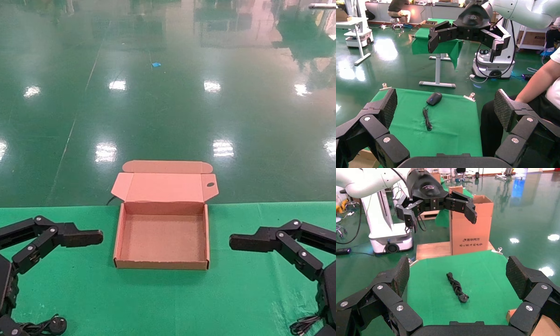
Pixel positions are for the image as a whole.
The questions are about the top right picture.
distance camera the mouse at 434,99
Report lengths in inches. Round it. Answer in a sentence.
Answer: The mouse at 434,99 is at a depth of 33 in.
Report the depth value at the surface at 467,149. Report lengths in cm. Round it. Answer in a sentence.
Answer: From where the picture was taken, the surface at 467,149 is about 64 cm away.
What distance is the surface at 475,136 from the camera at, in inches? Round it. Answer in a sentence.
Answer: The distance between the lens and the surface at 475,136 is 28 in.
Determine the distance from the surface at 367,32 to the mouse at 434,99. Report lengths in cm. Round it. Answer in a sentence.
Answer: The straight-line distance between the surface at 367,32 and the mouse at 434,99 is 371 cm.
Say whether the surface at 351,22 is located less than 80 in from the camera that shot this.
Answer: no
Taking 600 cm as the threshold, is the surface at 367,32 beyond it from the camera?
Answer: no
